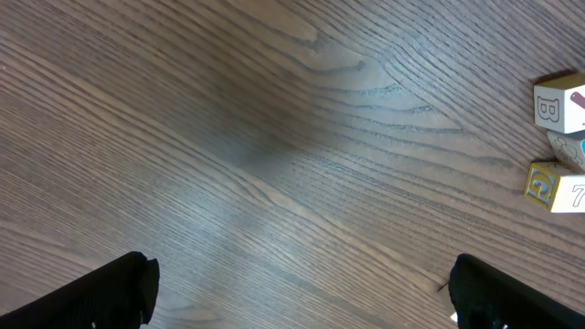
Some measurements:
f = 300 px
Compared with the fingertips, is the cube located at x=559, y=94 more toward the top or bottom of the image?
The cube located at x=559, y=94 is closer to the top edge than the fingertips.
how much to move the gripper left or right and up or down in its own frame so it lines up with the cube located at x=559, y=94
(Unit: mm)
It's 175mm to the right and 29mm up.
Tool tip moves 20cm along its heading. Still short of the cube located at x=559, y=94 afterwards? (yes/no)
no
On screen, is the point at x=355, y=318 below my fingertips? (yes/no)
Yes.
